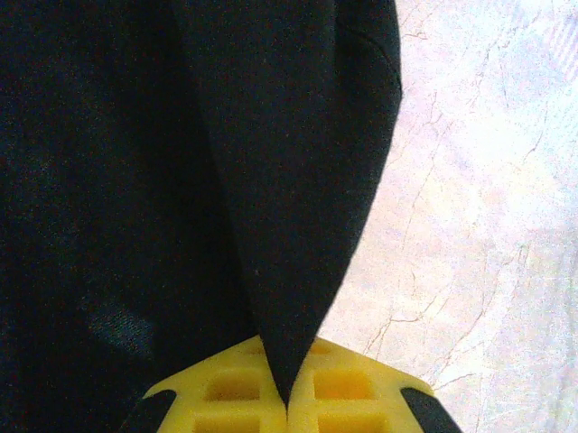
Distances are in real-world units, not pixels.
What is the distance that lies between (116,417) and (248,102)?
0.093 metres

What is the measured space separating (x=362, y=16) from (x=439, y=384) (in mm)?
160

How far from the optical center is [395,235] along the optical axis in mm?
153

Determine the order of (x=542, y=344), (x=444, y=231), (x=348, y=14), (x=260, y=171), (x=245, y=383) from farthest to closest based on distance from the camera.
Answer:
(x=542, y=344) > (x=444, y=231) > (x=348, y=14) > (x=260, y=171) > (x=245, y=383)

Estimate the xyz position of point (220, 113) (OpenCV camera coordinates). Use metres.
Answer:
(-0.019, -0.031, 0.105)

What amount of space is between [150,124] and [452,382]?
159 mm

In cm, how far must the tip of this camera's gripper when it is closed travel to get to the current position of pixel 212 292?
2.7

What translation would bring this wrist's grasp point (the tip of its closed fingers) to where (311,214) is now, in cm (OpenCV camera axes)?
(0.7, -3.6, 1.3)

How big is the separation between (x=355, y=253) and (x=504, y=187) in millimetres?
123

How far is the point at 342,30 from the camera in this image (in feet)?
0.467

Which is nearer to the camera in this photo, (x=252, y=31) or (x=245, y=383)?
(x=245, y=383)

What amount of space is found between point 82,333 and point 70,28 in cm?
8.5

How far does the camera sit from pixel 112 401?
88mm

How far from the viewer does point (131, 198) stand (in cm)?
9.8

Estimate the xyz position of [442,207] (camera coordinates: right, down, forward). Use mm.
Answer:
(78, -5, 172)

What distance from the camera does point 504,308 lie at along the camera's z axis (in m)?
0.182

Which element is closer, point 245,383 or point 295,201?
point 245,383

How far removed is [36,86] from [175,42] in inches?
1.62

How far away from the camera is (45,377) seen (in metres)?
0.082

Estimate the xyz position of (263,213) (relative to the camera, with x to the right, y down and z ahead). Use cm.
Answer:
(-0.6, -0.1, 10.1)

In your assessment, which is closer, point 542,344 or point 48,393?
point 48,393

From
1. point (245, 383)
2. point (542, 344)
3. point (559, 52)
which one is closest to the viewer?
point (245, 383)

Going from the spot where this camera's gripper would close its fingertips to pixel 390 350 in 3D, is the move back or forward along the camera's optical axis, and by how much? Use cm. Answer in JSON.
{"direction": "forward", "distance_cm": 4.8}

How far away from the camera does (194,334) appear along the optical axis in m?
0.098

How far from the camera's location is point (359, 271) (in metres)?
0.140

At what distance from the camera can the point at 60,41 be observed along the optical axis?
9.8 cm

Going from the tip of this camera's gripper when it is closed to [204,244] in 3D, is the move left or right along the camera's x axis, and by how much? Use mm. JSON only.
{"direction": "left", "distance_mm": 24}
